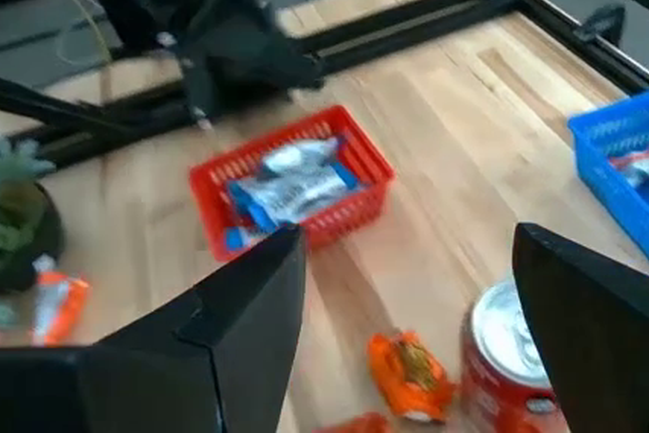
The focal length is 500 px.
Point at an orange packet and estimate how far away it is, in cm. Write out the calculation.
Pixel: (409, 372)
Opposite edges: (383, 395), (436, 360)
Span in pixels = sqrt((436 - 383)**2 + (395 - 360)**2) = 64 px
Actual span ~ 4.1 cm
Distance = focal length * actual span / span in pixels = 500 * 4.1 / 64 = 32.0 cm
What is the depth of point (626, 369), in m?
0.07
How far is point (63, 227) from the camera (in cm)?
46.2
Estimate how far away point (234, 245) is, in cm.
40.4
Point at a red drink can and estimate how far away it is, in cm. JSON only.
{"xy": [509, 404], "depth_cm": 22.7}
